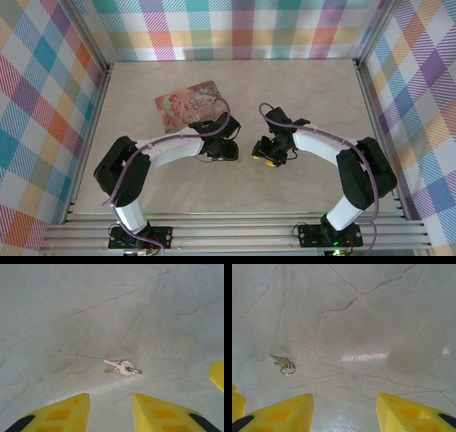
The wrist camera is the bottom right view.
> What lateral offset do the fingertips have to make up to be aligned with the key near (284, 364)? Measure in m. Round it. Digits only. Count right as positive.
-0.07
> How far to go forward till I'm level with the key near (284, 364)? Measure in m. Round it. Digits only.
0.06
